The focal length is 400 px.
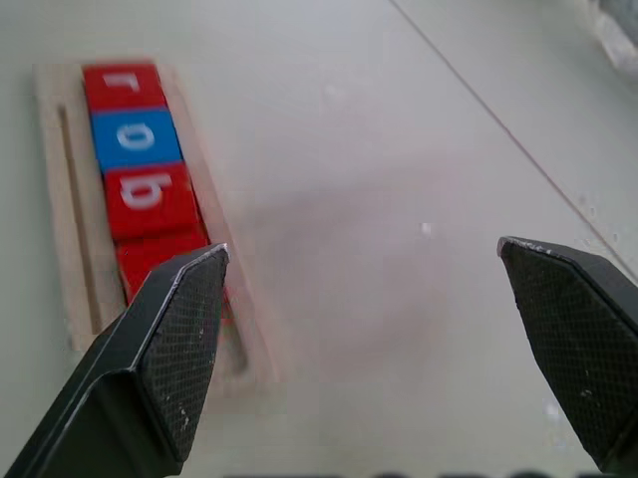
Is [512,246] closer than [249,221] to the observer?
Yes

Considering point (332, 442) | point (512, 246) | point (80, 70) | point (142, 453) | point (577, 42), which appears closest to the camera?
point (142, 453)

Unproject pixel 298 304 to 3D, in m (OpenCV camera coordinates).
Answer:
(-0.006, 0.025, 0.152)

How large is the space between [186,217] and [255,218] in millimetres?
29

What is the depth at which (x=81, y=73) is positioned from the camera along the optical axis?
0.602 ft

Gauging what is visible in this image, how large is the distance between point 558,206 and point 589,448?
0.603 feet

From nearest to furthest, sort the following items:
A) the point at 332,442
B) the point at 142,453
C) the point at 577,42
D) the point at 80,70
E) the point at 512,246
the point at 142,453
the point at 512,246
the point at 332,442
the point at 80,70
the point at 577,42

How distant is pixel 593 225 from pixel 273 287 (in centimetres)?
18.7

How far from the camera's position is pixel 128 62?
0.638ft

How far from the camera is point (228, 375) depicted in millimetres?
130

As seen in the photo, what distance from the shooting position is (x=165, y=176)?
15.8 centimetres

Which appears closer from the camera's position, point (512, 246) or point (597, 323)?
point (597, 323)

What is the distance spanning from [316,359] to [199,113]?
0.128m

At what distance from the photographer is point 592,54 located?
316 mm

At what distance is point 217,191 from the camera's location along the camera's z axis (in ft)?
0.554

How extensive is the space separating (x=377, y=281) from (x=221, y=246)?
3.25 inches

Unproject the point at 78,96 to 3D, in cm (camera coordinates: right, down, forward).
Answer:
(-10.6, -6.4, 17.5)

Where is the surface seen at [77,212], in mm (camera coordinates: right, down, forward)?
(-88, -10, 145)

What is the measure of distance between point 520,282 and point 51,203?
15.7cm

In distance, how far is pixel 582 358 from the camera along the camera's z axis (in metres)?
0.070

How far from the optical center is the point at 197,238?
150 mm

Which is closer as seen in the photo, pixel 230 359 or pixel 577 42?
pixel 230 359

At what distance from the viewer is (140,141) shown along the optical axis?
164 mm
